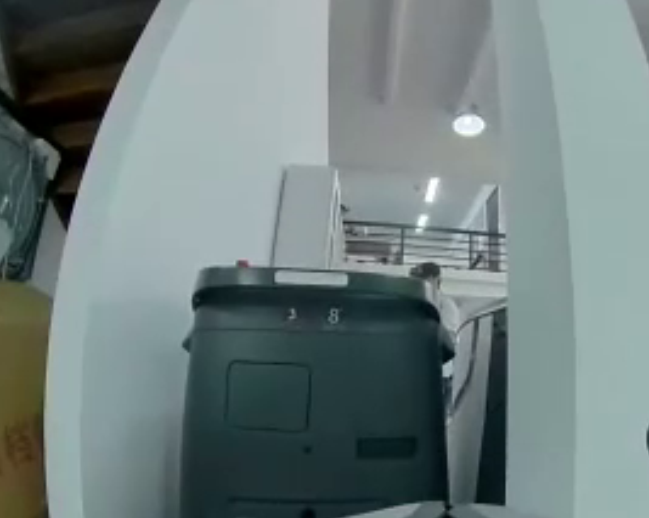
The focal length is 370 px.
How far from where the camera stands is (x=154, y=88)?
32.21 inches

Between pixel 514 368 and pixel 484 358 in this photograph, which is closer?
pixel 514 368

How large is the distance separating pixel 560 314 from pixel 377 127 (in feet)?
21.136

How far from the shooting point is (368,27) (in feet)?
17.048

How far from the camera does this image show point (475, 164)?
6.343m

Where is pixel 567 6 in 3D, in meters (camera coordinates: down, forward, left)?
(-0.468, 0.503, -0.379)

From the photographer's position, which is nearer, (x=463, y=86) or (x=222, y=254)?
(x=222, y=254)

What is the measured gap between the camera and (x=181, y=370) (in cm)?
96.9

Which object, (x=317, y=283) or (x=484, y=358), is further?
(x=484, y=358)

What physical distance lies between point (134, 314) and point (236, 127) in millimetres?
772

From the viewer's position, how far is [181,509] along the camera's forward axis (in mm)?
642

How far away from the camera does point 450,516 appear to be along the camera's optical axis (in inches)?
3.21

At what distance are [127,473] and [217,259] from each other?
681 mm

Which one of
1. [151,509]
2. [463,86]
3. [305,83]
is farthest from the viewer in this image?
[463,86]

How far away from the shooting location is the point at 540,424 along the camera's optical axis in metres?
0.393

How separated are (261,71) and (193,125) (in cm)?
61.0

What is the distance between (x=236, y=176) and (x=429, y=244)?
5.368 m

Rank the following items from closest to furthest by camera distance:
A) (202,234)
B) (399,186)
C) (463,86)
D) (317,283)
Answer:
(317,283) < (202,234) < (463,86) < (399,186)

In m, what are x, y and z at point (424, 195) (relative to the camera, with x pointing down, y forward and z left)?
(-1.194, 6.582, -1.759)

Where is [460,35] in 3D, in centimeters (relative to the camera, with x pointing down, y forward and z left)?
(-340.0, 493.2, -178.9)

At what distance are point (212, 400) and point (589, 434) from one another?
24.59 inches

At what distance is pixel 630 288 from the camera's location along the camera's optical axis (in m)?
0.341

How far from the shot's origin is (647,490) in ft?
0.852
